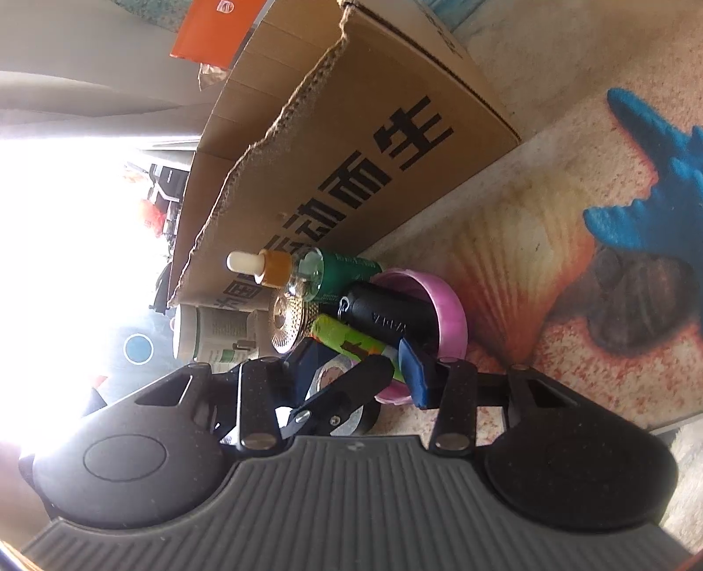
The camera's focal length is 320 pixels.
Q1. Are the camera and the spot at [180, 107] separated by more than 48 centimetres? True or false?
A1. True

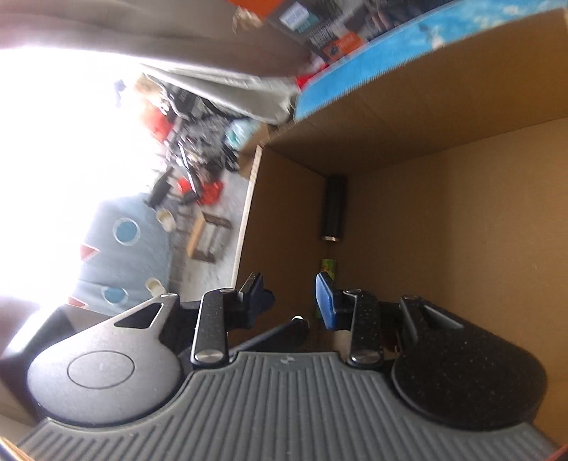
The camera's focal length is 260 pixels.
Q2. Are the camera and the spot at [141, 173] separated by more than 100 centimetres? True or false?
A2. True

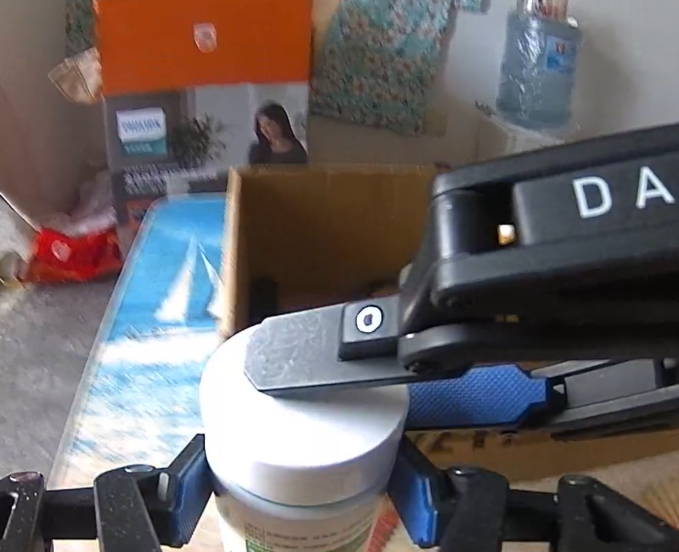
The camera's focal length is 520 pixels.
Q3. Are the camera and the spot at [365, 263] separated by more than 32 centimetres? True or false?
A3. True

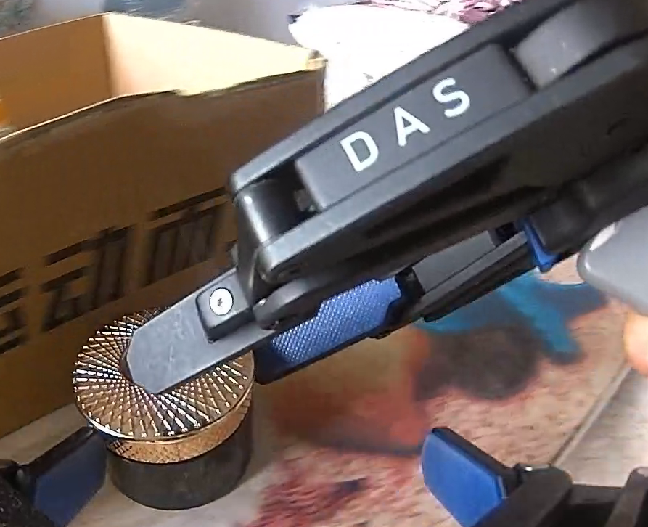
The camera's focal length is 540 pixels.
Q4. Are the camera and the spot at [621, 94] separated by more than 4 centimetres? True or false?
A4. True

